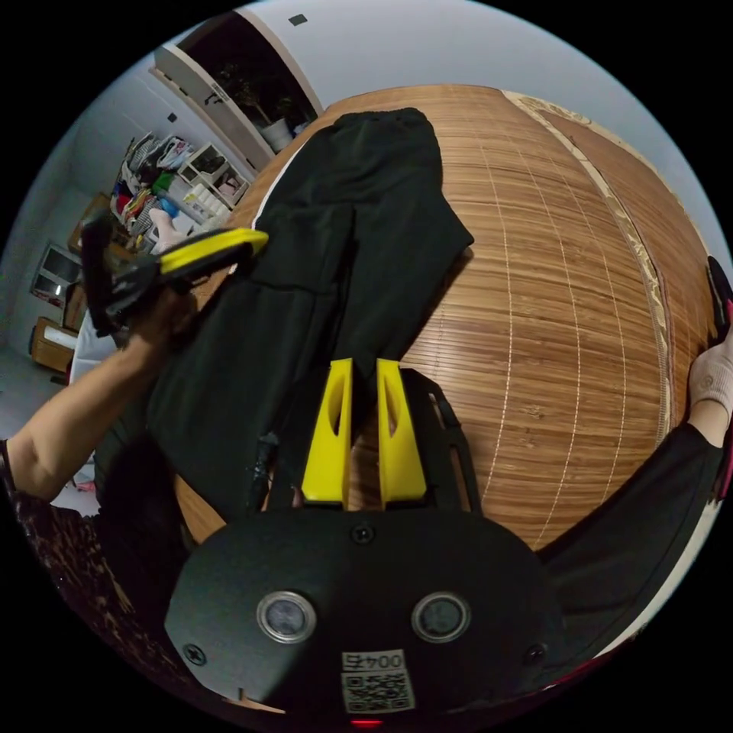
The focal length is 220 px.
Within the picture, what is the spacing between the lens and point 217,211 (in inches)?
59.66

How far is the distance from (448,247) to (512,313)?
0.288 ft

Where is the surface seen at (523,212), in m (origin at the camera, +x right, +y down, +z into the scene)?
(0.194, -0.204, 0.185)

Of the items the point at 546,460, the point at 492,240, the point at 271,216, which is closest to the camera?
the point at 546,460

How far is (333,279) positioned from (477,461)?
0.219 m

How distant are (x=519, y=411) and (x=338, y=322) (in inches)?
7.42

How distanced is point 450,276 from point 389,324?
89 mm

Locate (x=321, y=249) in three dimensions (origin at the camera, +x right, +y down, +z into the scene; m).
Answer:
(-0.055, -0.137, 0.211)

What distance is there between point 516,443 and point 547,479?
0.049 meters

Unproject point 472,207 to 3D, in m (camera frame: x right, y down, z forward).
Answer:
(0.130, -0.213, 0.209)

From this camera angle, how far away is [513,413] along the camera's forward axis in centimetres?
16.0

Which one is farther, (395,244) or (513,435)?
(395,244)

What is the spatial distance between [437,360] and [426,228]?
0.137m

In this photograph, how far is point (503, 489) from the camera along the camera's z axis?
150 millimetres

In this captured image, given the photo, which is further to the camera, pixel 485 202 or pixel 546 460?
pixel 485 202

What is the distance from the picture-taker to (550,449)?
5.61 inches

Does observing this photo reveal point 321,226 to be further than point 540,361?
Yes

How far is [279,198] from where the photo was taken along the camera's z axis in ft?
0.906

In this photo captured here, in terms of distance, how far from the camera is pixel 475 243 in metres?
0.200

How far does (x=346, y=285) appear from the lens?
0.694 feet

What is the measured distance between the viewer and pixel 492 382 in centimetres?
17.2

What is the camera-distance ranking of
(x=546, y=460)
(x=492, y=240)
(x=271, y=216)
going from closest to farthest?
(x=546, y=460)
(x=492, y=240)
(x=271, y=216)

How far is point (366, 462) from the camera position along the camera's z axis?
0.194 metres
